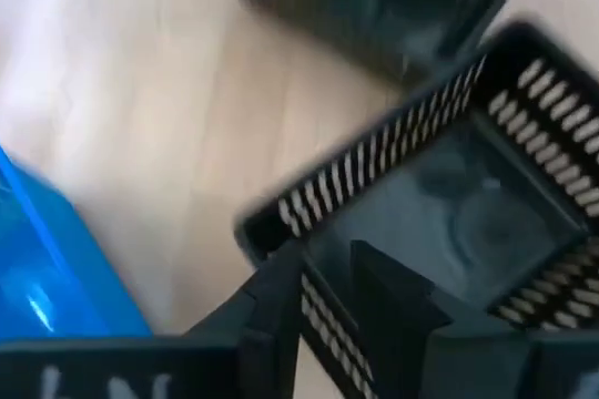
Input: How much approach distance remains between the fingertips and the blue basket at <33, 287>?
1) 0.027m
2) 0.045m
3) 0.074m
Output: 3
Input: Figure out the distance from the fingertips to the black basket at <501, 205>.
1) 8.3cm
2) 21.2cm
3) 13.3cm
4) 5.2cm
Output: 3
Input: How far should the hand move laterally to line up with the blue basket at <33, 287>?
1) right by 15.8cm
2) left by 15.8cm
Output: 2
